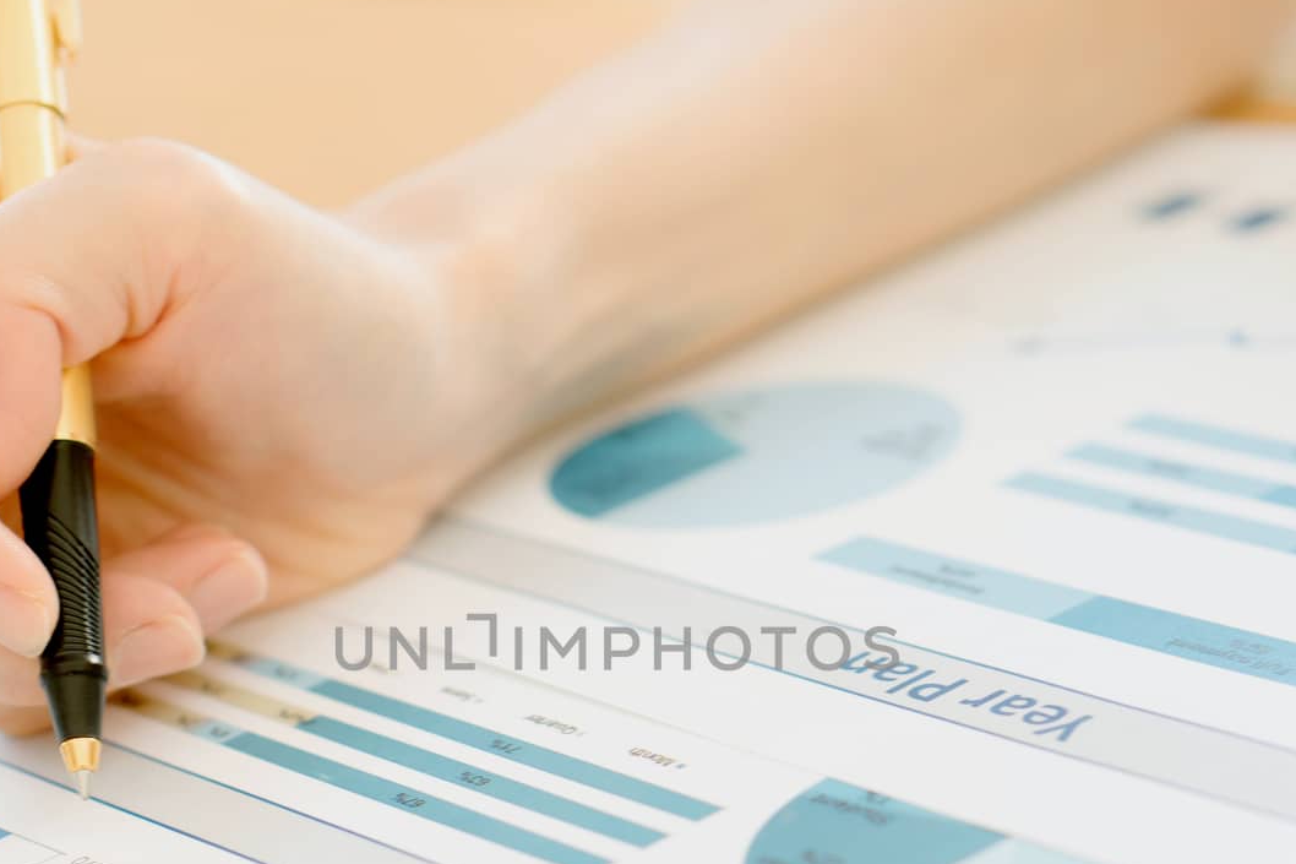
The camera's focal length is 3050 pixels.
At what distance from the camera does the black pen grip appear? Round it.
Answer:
About 15 inches
